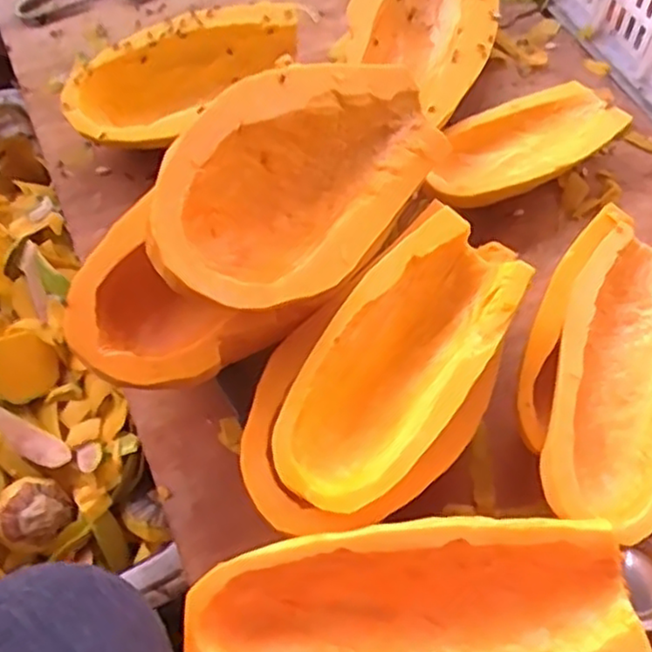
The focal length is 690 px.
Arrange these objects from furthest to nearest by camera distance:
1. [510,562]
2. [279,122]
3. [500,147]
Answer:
[500,147] > [279,122] > [510,562]

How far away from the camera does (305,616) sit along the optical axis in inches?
16.15

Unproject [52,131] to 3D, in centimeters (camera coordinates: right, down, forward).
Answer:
(-26.6, -19.0, 68.4)

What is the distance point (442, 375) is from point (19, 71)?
56.1 centimetres

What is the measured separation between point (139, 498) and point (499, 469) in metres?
0.319

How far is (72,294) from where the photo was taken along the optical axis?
430 mm

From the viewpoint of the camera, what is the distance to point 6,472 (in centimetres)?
59.5

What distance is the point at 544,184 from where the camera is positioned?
629 mm

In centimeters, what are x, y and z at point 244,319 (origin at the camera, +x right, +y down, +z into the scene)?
(-5.3, -0.4, 45.4)

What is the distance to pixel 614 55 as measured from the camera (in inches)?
27.95

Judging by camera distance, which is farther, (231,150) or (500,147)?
(500,147)

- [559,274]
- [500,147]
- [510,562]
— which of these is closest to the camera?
[510,562]

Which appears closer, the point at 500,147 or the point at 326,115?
the point at 326,115

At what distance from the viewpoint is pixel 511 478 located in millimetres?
517

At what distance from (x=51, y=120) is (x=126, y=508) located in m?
0.382

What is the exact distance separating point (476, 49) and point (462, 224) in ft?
0.869

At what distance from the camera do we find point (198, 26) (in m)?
0.655

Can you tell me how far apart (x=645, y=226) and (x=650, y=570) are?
0.985 feet

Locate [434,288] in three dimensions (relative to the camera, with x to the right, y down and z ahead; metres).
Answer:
(0.076, -0.026, 0.480)

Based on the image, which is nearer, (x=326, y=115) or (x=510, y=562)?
(x=510, y=562)

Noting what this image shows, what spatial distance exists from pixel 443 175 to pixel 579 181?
0.465 feet

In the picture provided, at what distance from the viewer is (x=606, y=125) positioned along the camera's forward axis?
622 millimetres

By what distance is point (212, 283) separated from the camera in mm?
392
